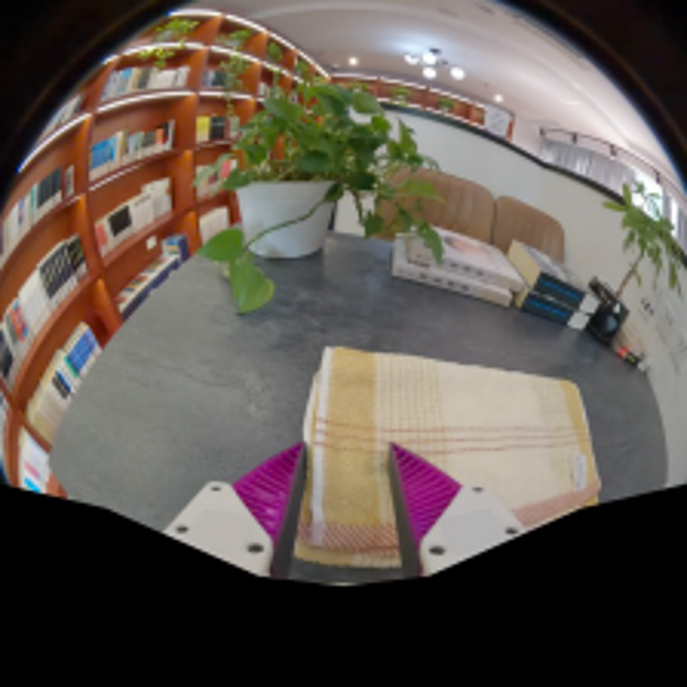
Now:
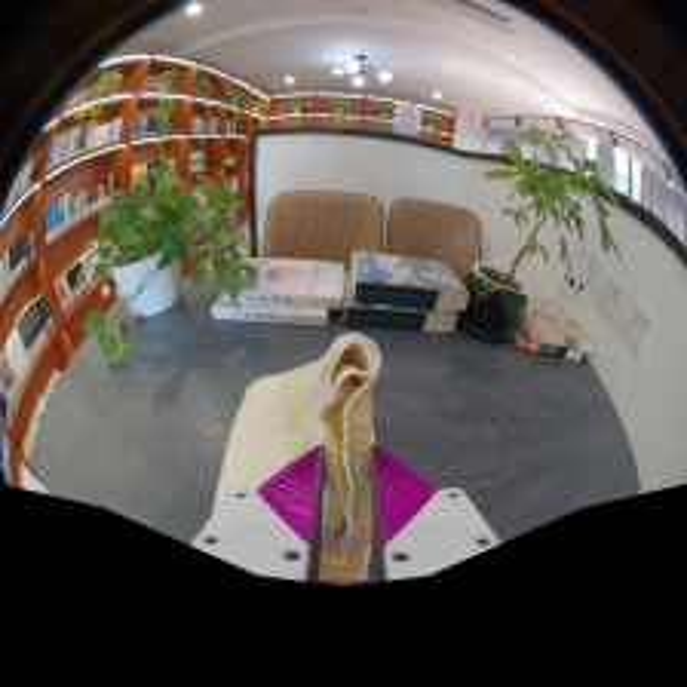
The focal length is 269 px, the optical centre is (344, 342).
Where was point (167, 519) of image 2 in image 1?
hidden
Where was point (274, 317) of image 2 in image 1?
[465, 287]
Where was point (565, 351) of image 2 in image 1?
[638, 361]
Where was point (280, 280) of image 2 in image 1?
[462, 251]
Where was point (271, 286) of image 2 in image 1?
[457, 254]
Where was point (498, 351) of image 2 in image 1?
[607, 352]
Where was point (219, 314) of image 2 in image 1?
[402, 272]
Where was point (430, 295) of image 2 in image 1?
[580, 296]
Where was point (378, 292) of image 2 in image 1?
[551, 285]
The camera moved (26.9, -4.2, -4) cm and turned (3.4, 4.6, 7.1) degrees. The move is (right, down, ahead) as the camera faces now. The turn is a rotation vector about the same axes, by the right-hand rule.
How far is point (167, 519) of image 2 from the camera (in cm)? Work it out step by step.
Match in image 1: hidden, so can't triangulate
Depth ≈ 18.7 cm
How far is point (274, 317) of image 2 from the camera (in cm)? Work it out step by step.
Match in image 1: (465, 287)
Lens distortion: too large to triangulate
Depth ≈ 45.2 cm
